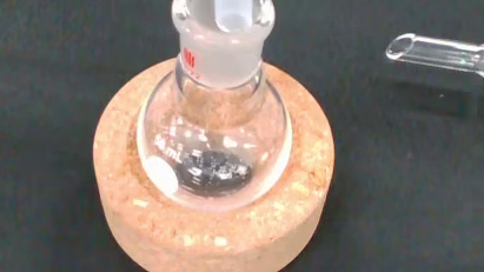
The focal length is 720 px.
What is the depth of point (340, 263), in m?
0.245
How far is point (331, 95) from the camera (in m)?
0.289
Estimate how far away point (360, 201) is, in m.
0.260
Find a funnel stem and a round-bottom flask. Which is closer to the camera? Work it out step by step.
Funnel stem: at (236, 13), depth: about 18.0 cm
Round-bottom flask: at (216, 133), depth: about 21.1 cm
Compare the depths: 18.0 < 21.1
Closer: funnel stem
